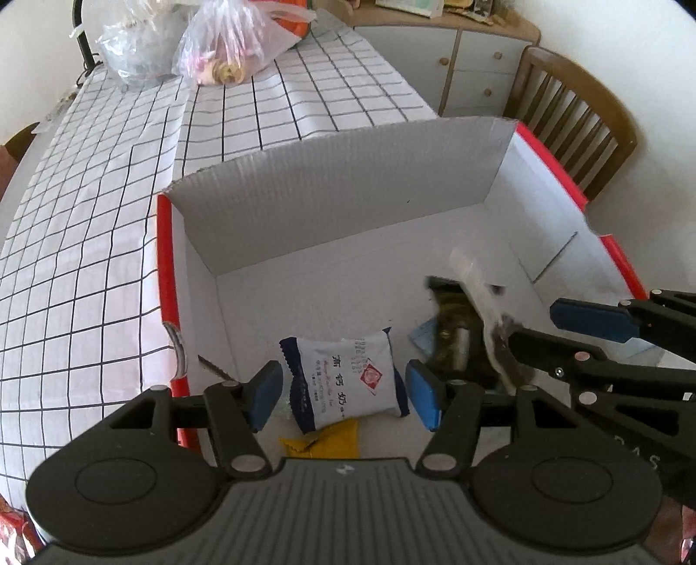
The surface at 509,164 is how far from the camera? In m, please.
Relative to the camera, the surface at 509,164 sits at a depth of 0.244 metres.
From the camera, how far is the surface at 190,81? In m, please.
The camera sees the surface at 190,81 at a depth of 0.425 metres.
Looking at this photo, what's the depth of the surface at 394,158? In m, please.
The distance from the camera to the surface at 394,158 is 0.221 metres.
camera to the surface at 398,300 distance pls
In m, please.
The surface at 398,300 appears at a camera distance of 0.259 metres.
camera to the surface at 191,101 distance pls
In m, please.
The depth of the surface at 191,101 is 0.395 metres.
How much farther from the viewer is the surface at 142,301 than the surface at 254,179? In m, please.
The surface at 142,301 sits deeper in the scene than the surface at 254,179, by 0.058 metres.
